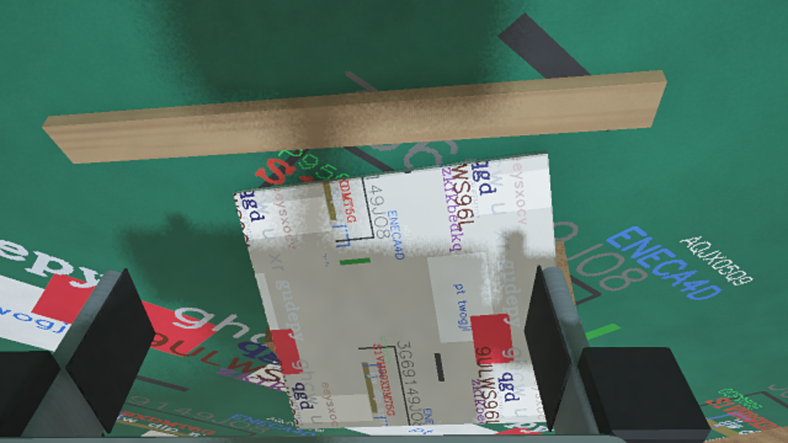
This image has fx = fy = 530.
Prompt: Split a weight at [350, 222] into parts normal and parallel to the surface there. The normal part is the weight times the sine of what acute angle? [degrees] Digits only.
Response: 56

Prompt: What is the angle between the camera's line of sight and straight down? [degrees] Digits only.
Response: 53

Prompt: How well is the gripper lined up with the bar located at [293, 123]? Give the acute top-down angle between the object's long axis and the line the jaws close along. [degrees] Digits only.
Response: 6

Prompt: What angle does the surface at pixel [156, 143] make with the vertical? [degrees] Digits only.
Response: 90

